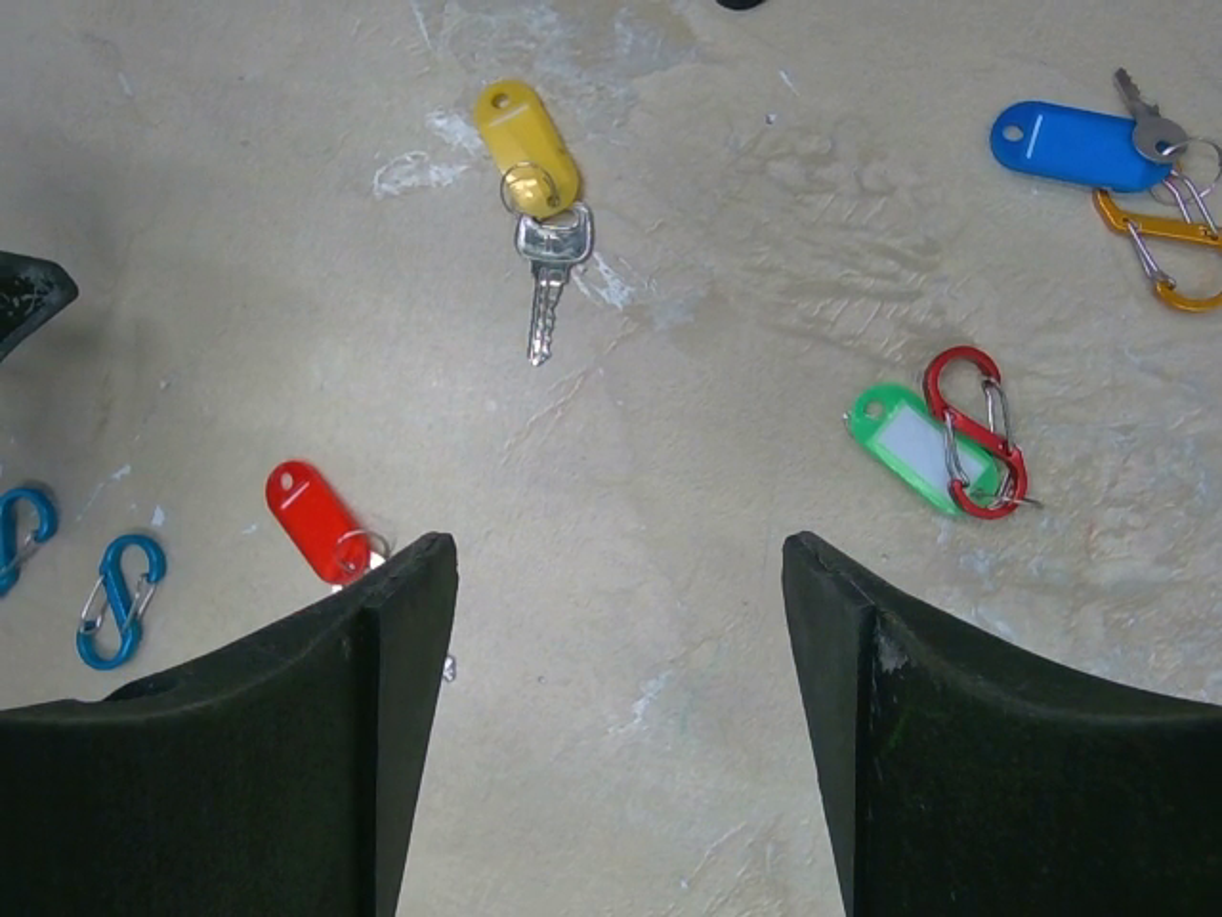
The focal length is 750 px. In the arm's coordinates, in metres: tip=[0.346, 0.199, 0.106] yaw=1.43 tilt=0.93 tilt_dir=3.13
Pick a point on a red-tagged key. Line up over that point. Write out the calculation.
Red-tagged key: pixel (302, 501)
Where the gripper would land: (671, 525)
Offset right in the picture ≈ -0.127 m
Offset up in the picture ≈ 0.008 m
Picture right, in the arm's axes = (cos(yaw), sin(yaw)) = (cos(1.43), sin(1.43)) = (0.140, 0.990)
Picture up, in the arm's axes = (-sin(yaw), cos(yaw)) = (-0.990, 0.140)
Move = offset right × picture right + offset up × picture up = -0.127 × (0.140, 0.990) + 0.008 × (-0.990, 0.140) = (-0.026, -0.125) m
New position = tip + move = (0.346, 0.199) + (-0.026, -0.125) = (0.320, 0.074) m
Distance to move = √((-0.026)² + (-0.125)²) = 0.128 m
Lined up before moving (within 0.02 m)? 0.128 ≥ 0.02, so no
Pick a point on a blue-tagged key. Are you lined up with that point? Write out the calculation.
Blue-tagged key: pixel (1041, 138)
Where the gripper would land: (671, 525)
Offset right in the picture ≈ 0.111 m
Offset up in the picture ≈ 0.113 m
Picture right, in the arm's axes = (cos(yaw), sin(yaw)) = (cos(1.43), sin(1.43)) = (0.140, 0.990)
Picture up, in the arm's axes = (-sin(yaw), cos(yaw)) = (-0.990, 0.140)
Move = offset right × picture right + offset up × picture up = 0.111 × (0.140, 0.990) + 0.113 × (-0.990, 0.140) = (-0.096, 0.126) m
New position = tip + move = (0.346, 0.199) + (-0.096, 0.126) = (0.250, 0.325) m
Distance to move = √((-0.096)² + 0.126²) = 0.158 m
Lined up (within 0.02 m)? 0.158 ≥ 0.02, so no
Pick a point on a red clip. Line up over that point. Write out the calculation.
Red clip: pixel (1012, 495)
Where the gripper would land: (671, 525)
Offset right in the picture ≈ 0.101 m
Offset up in the picture ≈ 0.008 m
Picture right, in the arm's axes = (cos(yaw), sin(yaw)) = (cos(1.43), sin(1.43)) = (0.140, 0.990)
Picture up, in the arm's axes = (-sin(yaw), cos(yaw)) = (-0.990, 0.140)
Move = offset right × picture right + offset up × picture up = 0.101 × (0.140, 0.990) + 0.008 × (-0.990, 0.140) = (0.006, 0.101) m
New position = tip + move = (0.346, 0.199) + (0.006, 0.101) = (0.352, 0.300) m
Distance to move = √(0.006² + 0.101²) = 0.101 m
Lined up before moving (within 0.02 m)? 0.101 ≥ 0.02, so no
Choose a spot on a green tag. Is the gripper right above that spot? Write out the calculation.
Green tag: pixel (892, 425)
Where the gripper would land: (671, 525)
Offset right in the picture ≈ 0.067 m
Offset up in the picture ≈ 0.030 m
Picture right, in the arm's axes = (cos(yaw), sin(yaw)) = (cos(1.43), sin(1.43)) = (0.140, 0.990)
Picture up, in the arm's axes = (-sin(yaw), cos(yaw)) = (-0.990, 0.140)
Move = offset right × picture right + offset up × picture up = 0.067 × (0.140, 0.990) + 0.030 × (-0.990, 0.140) = (-0.020, 0.071) m
New position = tip + move = (0.346, 0.199) + (-0.020, 0.071) = (0.326, 0.270) m
Distance to move = √((-0.020)² + 0.071²) = 0.074 m
Lined up (within 0.02 m)? 0.074 ≥ 0.02, so no
